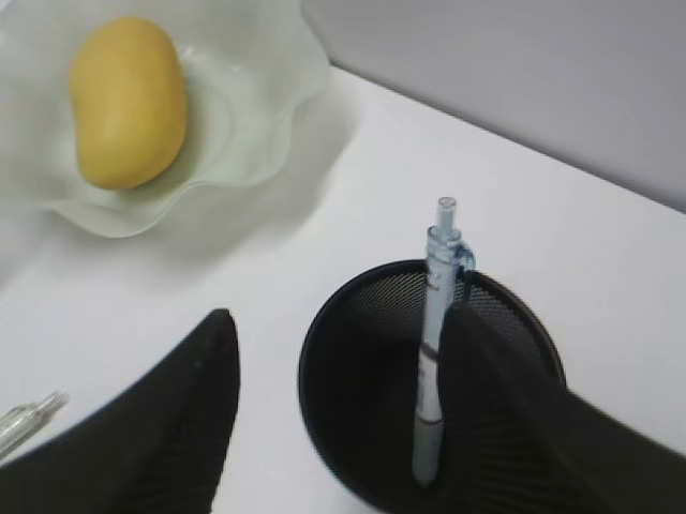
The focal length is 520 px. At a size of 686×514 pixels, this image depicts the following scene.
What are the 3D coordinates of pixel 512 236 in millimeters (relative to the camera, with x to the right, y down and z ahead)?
(89, 0, 279)

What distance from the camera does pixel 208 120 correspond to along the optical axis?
0.361 metres

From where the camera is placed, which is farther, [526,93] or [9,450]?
[526,93]

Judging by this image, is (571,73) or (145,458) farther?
(571,73)

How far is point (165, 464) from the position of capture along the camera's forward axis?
0.075m

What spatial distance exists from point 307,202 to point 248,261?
0.046 metres

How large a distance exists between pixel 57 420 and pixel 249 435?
0.096 metres

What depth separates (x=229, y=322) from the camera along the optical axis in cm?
11.1

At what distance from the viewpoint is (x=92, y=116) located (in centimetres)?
29.9

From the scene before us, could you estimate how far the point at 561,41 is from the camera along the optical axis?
0.264 metres

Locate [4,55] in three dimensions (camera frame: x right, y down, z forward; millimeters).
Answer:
(-211, -113, 328)

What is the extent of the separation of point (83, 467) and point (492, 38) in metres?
0.282

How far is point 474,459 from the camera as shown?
9.7 centimetres

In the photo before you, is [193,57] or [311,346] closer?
[311,346]

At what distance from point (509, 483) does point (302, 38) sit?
1.003 feet

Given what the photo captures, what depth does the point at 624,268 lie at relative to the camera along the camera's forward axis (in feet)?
0.880

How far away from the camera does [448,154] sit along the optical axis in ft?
1.009

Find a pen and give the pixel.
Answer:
(433,353)
